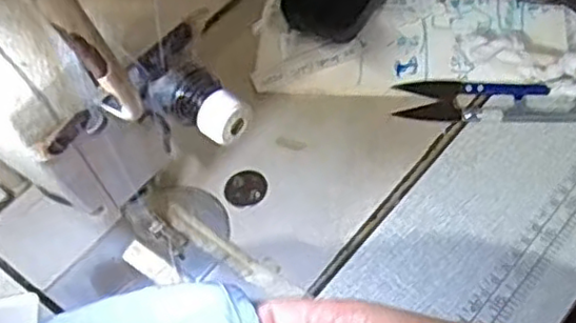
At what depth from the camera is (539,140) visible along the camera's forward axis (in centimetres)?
39.0

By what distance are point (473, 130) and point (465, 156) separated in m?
0.02

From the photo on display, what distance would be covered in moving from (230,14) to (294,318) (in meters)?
0.24

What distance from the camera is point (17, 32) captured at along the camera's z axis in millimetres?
228

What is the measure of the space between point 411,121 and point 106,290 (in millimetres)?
197

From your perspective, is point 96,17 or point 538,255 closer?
point 96,17

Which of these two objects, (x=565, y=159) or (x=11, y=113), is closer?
(x=11, y=113)

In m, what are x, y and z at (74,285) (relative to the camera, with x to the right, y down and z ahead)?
(-0.113, 0.069, 0.396)

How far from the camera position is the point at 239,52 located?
0.46m

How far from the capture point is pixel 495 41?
0.41m

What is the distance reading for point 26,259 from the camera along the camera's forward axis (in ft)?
1.35

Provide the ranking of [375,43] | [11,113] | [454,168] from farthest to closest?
[375,43] → [454,168] → [11,113]

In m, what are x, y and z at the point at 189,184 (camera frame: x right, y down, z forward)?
(-0.055, 0.015, 0.416)

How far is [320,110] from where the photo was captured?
0.43 meters

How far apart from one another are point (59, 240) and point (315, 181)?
0.479ft

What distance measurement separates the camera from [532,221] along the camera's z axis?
14.32 inches

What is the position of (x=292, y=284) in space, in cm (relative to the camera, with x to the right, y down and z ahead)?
(0.3, 6.7, 37.1)

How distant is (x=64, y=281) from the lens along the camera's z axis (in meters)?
0.40

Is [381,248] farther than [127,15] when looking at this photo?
Yes

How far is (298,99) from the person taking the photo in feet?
1.42

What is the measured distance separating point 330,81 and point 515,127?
118mm

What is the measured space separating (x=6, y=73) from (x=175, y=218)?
184 mm

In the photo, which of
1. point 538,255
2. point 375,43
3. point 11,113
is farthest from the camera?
point 375,43
